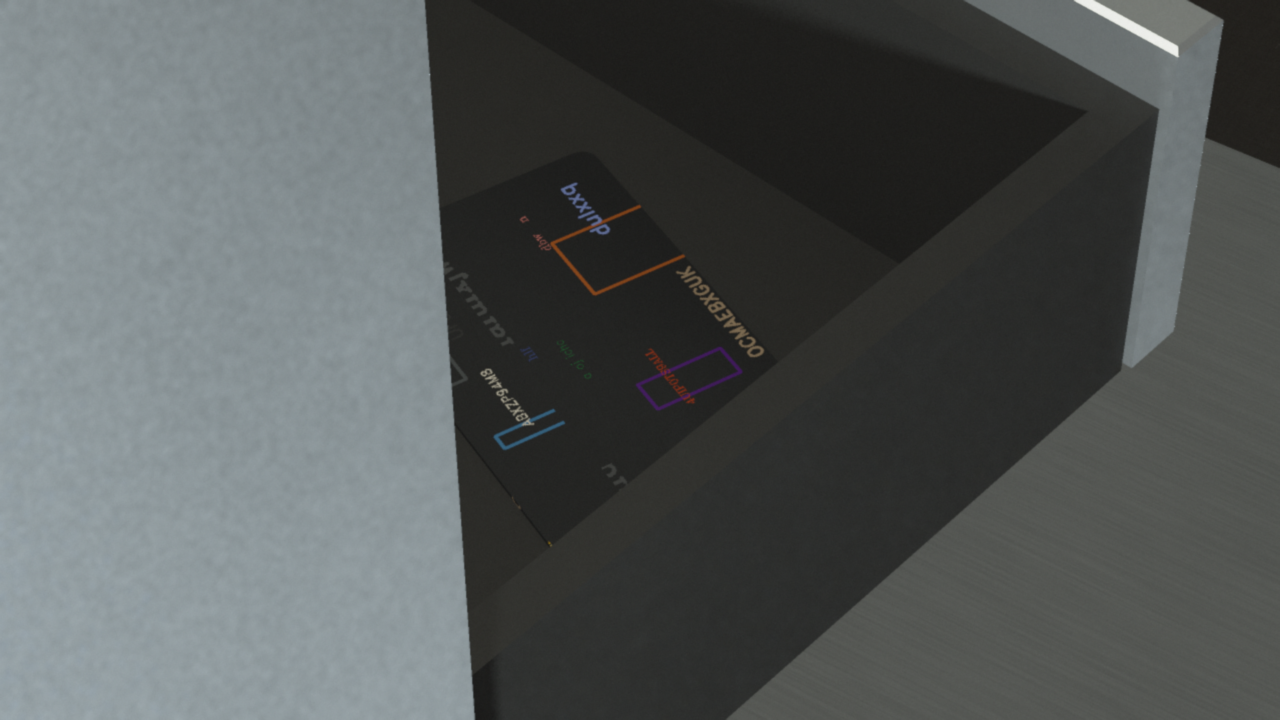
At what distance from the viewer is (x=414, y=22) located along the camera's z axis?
32.0 cm

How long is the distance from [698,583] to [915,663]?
281mm

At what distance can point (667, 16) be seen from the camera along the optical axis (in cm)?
58.0

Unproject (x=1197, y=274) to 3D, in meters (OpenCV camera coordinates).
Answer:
(0.144, -0.022, 0.835)

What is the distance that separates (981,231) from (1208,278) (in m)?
0.35

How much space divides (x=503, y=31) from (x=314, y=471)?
279mm

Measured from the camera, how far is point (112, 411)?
31.5cm

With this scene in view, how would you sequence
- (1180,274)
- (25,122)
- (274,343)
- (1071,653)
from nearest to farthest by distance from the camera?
(25,122) < (274,343) < (1180,274) < (1071,653)

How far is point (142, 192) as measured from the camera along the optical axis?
0.30 metres

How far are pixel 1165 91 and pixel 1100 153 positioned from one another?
0.01 m

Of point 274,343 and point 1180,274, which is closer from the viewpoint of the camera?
point 274,343

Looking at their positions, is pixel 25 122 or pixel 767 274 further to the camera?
pixel 767 274

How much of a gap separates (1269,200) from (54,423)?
591 mm

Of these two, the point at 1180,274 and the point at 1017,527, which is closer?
the point at 1180,274

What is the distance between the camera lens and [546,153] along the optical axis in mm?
592

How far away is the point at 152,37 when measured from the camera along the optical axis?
291 millimetres

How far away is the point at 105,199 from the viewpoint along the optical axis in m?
0.30

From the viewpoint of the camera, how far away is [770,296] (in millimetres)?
567

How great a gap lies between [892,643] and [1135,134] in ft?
0.85

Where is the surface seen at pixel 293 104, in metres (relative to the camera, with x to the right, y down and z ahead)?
(-0.033, -0.025, 0.312)

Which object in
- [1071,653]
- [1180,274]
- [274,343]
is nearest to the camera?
[274,343]

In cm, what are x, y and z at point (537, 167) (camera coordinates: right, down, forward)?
(-1.9, -3.5, 59.0)

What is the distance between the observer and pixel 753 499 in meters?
0.47
